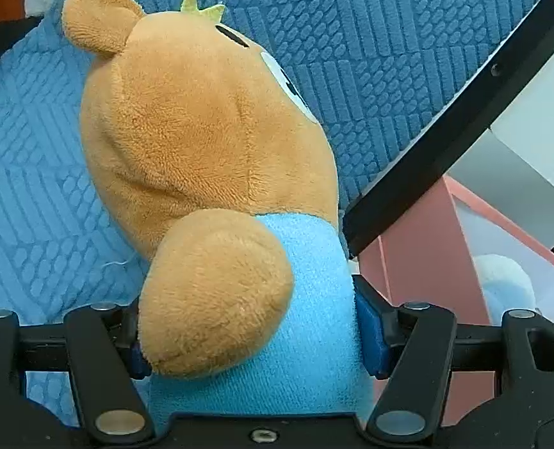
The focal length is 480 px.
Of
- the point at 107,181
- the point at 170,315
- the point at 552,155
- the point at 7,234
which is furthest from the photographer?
the point at 552,155

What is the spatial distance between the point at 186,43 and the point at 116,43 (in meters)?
0.020

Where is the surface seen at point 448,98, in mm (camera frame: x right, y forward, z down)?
(166, 430, -118)

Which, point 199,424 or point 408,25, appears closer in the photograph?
point 199,424

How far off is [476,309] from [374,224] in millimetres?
166

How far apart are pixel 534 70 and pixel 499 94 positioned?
4.2cm

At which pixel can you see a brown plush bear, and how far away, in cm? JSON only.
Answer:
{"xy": [200, 144], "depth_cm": 12.2}

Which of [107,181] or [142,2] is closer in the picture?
[107,181]

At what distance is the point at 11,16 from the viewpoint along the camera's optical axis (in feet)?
1.168

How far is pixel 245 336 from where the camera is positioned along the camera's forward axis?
0.317 feet

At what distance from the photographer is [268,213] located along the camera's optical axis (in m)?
0.129

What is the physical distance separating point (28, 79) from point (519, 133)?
0.461 m

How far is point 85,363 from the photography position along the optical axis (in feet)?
0.255

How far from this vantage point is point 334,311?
11.8 centimetres

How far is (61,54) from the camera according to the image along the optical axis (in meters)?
0.390

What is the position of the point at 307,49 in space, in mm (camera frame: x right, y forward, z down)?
(28, 415, -158)

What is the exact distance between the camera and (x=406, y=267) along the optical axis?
445 millimetres

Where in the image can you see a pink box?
(489, 245)

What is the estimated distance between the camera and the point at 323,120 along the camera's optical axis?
46.6 cm
